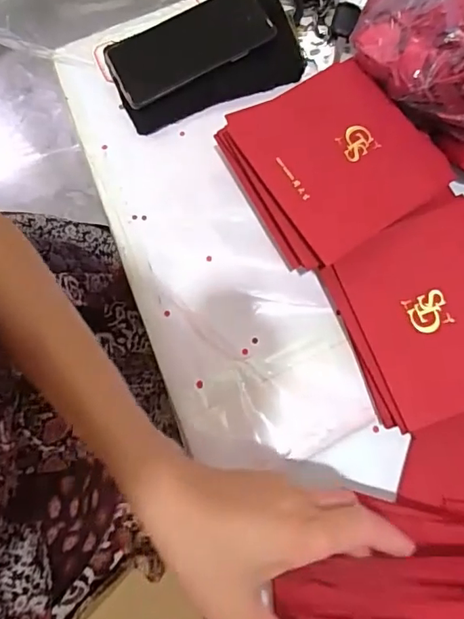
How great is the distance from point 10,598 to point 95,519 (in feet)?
0.304

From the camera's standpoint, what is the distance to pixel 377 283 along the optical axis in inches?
16.18

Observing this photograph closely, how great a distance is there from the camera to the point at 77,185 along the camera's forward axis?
4.256ft

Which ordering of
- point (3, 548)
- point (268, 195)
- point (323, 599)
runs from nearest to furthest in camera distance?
1. point (323, 599)
2. point (268, 195)
3. point (3, 548)

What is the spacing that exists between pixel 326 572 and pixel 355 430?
113 mm

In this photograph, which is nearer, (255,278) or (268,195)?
(268,195)

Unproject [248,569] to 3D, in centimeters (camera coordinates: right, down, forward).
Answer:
(0.7, 12.2, 31.2)

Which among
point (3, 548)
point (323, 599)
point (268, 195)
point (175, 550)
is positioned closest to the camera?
point (175, 550)

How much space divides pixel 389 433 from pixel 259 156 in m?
0.238

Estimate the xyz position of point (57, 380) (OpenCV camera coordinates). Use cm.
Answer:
(-10.5, 3.4, 32.3)

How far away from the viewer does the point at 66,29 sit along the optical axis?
605 mm

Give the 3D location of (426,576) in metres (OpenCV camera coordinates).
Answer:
(0.112, 0.141, 0.355)

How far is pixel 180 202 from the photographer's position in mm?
471

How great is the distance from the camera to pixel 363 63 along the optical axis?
0.394 meters

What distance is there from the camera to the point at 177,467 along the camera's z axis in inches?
12.71

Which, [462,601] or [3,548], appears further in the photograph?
[3,548]

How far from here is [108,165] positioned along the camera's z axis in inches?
18.65

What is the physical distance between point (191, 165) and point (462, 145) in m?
0.250

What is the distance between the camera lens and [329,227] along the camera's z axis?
15.70 inches

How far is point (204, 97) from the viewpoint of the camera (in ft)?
1.525

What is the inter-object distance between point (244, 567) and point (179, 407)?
0.517ft

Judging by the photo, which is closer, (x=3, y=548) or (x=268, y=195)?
(x=268, y=195)

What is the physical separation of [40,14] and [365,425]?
24.69 inches
